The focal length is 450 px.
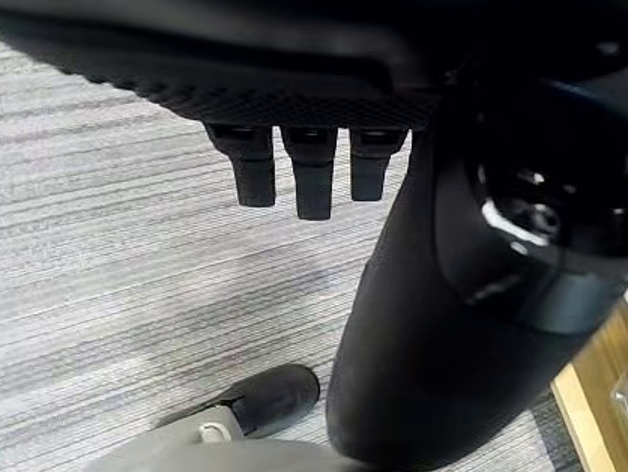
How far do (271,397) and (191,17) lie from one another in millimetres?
479

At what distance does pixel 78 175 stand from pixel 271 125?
516 mm

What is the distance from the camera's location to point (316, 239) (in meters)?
0.559

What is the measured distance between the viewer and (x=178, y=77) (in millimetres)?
62

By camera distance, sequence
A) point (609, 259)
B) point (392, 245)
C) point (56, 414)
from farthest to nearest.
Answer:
point (56, 414), point (392, 245), point (609, 259)

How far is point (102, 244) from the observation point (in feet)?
1.731

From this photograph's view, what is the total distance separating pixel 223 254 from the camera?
0.542 meters

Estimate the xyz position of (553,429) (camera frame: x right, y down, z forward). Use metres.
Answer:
(0.302, 0.243, 0.559)

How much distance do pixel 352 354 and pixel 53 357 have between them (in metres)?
0.511

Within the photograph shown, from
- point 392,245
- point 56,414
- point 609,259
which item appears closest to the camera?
point 609,259

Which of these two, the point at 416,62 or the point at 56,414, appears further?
the point at 56,414

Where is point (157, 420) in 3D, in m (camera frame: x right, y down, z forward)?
(-0.162, 0.192, 0.510)

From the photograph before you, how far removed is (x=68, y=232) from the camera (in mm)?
525

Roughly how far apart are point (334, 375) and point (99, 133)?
0.530 meters

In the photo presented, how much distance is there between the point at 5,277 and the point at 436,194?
56.2 cm

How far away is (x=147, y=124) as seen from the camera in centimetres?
55.2

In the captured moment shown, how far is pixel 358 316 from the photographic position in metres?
0.083

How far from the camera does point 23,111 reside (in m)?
0.536

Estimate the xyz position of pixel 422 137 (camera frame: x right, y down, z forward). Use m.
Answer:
(0.017, -0.015, 0.068)

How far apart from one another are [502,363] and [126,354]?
0.515 metres

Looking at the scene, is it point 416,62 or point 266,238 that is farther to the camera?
point 266,238

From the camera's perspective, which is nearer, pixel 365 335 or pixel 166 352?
pixel 365 335

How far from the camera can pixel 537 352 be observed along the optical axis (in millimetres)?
59
